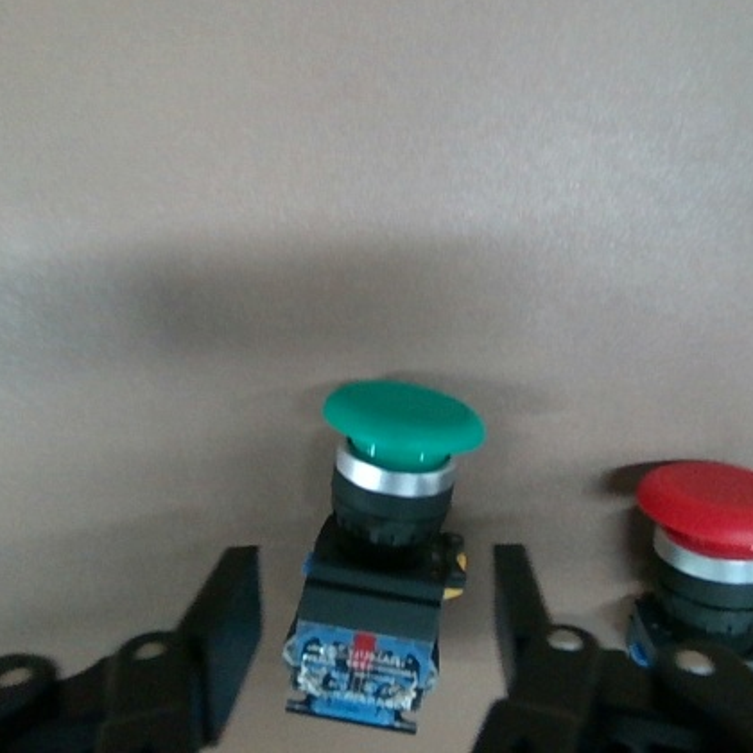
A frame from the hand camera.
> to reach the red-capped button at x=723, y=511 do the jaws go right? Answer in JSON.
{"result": true}
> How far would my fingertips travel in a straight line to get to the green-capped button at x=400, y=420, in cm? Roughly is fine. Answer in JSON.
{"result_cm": 4}
